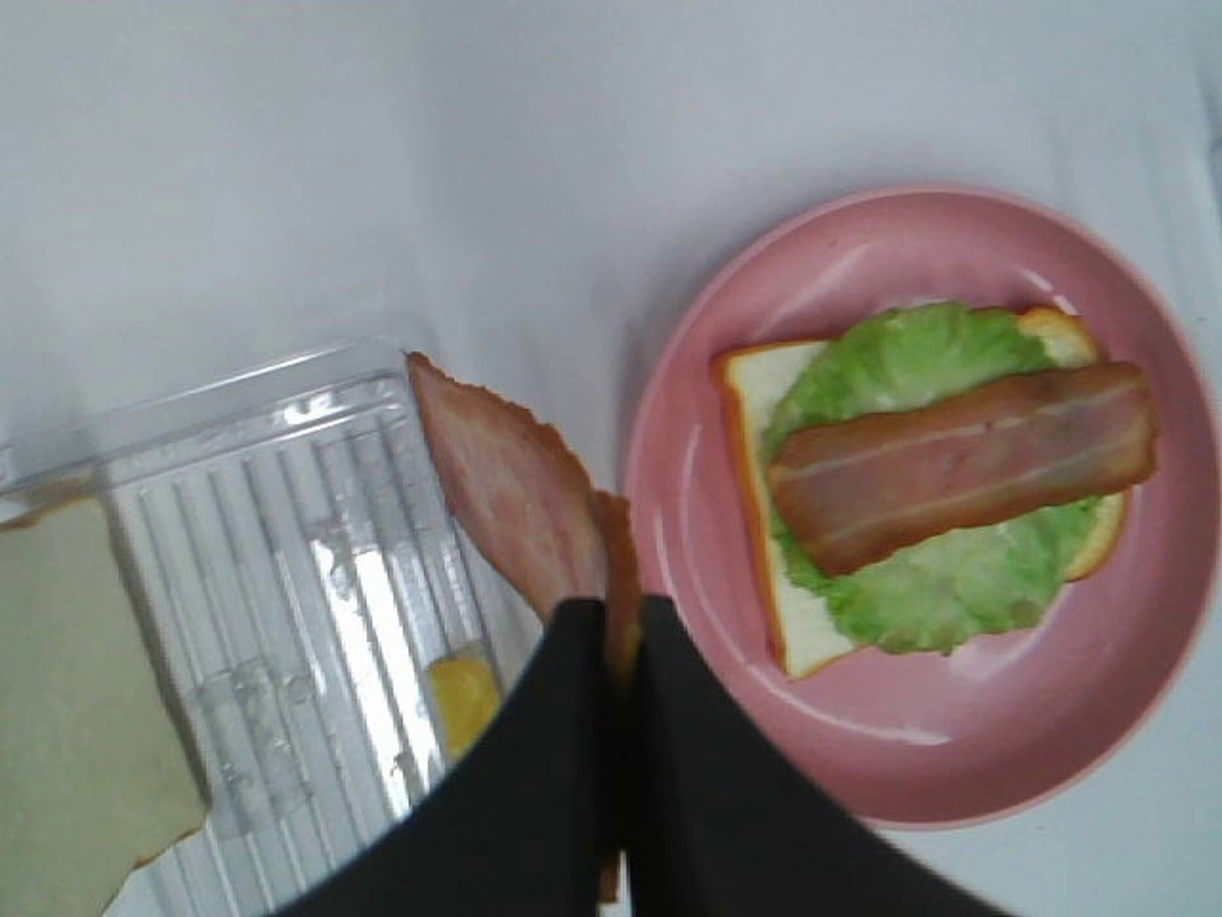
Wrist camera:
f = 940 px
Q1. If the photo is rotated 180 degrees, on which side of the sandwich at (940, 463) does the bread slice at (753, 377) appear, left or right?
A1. Right.

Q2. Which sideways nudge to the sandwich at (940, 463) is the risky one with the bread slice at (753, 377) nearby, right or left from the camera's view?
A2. Left.

